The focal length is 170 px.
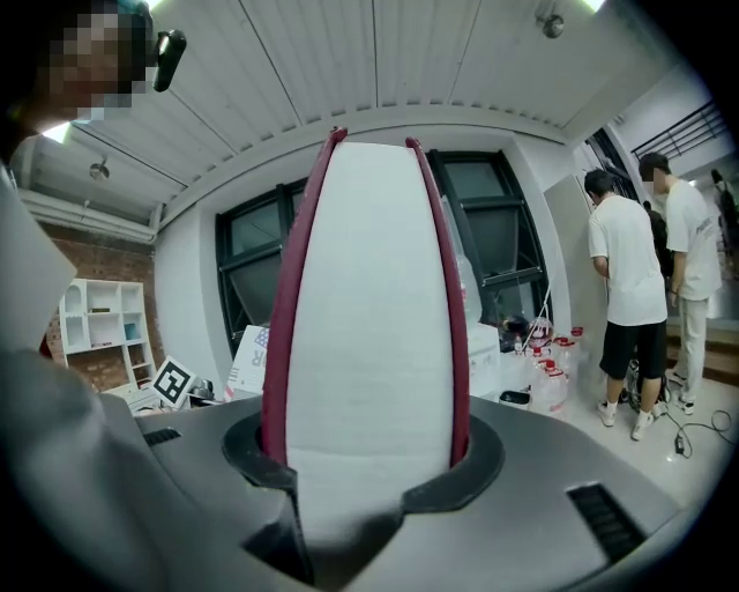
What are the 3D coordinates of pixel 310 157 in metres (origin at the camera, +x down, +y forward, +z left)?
(-1.280, 1.304, 0.533)

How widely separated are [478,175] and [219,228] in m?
3.045

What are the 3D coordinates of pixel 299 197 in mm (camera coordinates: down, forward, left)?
(-1099, 1684, 749)

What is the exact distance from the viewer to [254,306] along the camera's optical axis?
1.761 m

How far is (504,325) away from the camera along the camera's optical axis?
1.727 meters

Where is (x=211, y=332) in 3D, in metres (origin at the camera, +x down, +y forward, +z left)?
(0.340, 1.367, 1.540)

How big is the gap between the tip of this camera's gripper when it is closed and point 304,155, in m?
1.851

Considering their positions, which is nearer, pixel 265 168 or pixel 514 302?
pixel 265 168

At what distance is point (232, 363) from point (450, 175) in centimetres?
310.3

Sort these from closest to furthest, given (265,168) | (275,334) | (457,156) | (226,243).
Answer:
1. (275,334)
2. (265,168)
3. (457,156)
4. (226,243)

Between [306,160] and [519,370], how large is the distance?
2622mm

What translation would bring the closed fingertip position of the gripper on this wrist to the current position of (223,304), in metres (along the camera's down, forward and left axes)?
(0.018, 1.436, 1.528)

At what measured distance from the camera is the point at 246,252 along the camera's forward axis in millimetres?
1539

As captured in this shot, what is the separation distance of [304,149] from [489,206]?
1796mm

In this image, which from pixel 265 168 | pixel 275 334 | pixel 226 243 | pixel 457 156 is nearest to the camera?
pixel 275 334

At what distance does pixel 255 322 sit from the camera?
180.6 cm

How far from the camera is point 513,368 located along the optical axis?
1.186 metres

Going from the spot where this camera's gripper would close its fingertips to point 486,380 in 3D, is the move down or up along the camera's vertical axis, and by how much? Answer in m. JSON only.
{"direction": "down", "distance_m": 0.461}

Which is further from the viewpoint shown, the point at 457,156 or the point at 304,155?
the point at 457,156

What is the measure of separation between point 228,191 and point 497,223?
9.152 ft

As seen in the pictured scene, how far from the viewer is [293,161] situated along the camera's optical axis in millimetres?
1290

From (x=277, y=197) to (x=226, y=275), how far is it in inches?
39.53

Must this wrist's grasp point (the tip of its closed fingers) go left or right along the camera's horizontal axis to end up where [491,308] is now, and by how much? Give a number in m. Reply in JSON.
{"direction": "right", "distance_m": 1.491}

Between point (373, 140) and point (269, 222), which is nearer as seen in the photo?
point (373, 140)

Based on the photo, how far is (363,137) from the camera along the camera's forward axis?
4.010ft

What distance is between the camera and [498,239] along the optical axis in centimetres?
156.0

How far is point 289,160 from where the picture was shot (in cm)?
126.4
